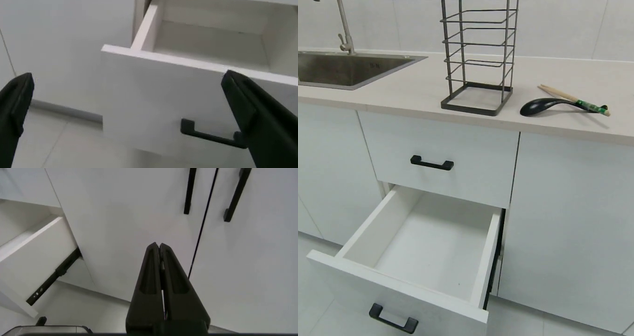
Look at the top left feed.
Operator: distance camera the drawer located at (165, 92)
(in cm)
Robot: The drawer located at (165, 92) is at a depth of 36.7 cm.
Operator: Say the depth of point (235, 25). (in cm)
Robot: The distance between the lens and point (235, 25) is 74.5 cm.
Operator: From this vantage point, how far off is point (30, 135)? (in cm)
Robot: Point (30, 135) is at a depth of 81.4 cm.
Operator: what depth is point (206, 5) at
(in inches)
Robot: The range from the camera to point (206, 5) is 28.4 in.
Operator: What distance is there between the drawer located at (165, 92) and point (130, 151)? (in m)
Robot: The estimated distance from point (130, 151) to the drawer located at (165, 92) is 0.515 m.
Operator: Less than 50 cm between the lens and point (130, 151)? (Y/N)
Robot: N
